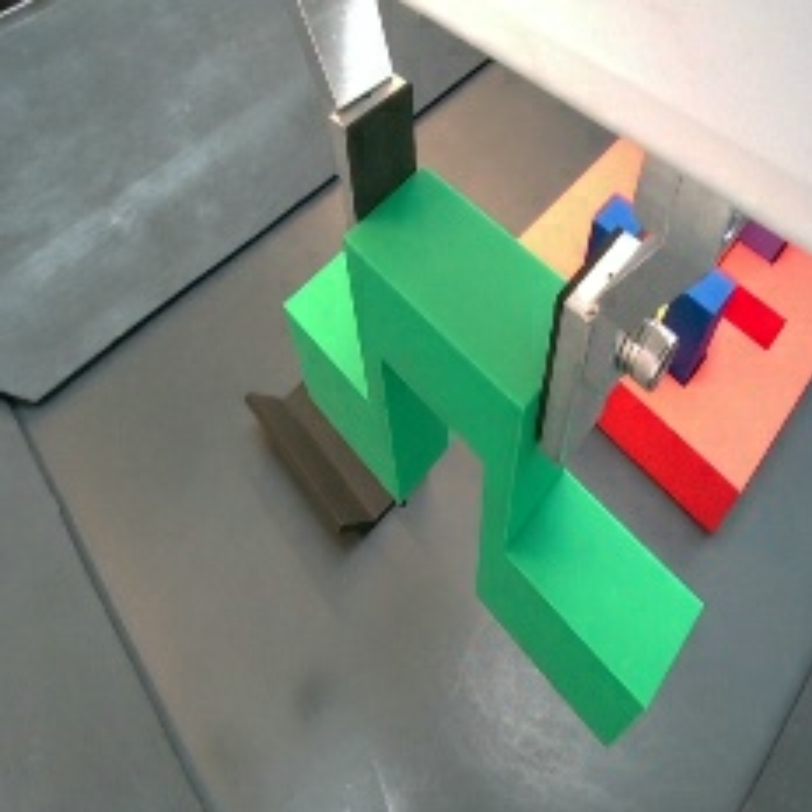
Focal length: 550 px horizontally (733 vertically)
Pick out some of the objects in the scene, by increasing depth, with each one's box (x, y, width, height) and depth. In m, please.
- blue block: [665, 270, 70, 115]; 0.371 m
- blue block: [588, 196, 56, 63]; 0.399 m
- purple block: [738, 220, 50, 42]; 0.452 m

